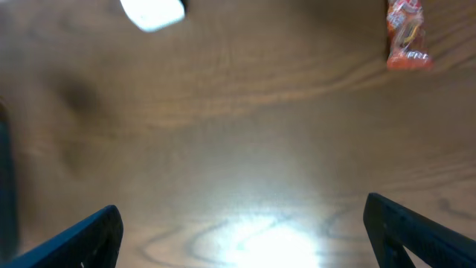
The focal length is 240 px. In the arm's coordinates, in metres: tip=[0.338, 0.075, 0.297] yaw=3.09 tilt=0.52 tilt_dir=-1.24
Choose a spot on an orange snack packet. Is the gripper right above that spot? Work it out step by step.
Orange snack packet: at (409, 58)
Where the gripper would land: (275, 164)
Offset right in the picture ≈ 0.188 m
Offset up in the picture ≈ 0.155 m
Picture right, in the arm's axes = (cos(yaw), sin(yaw)) = (cos(3.09), sin(3.09)) = (-0.999, 0.052)
Picture up, in the arm's axes = (-sin(yaw), cos(yaw)) = (-0.052, -0.999)
Move = offset right × picture right + offset up × picture up = 0.188 × (-0.999, 0.052) + 0.155 × (-0.052, -0.999) = (-0.196, -0.145) m
New position = tip + move = (0.338, 0.075) + (-0.196, -0.145) = (0.142, -0.070) m
Distance to move = √((-0.196)² + (-0.145)²) = 0.244 m
Lined up (within 0.02 m)? 0.244 ≥ 0.02, so no
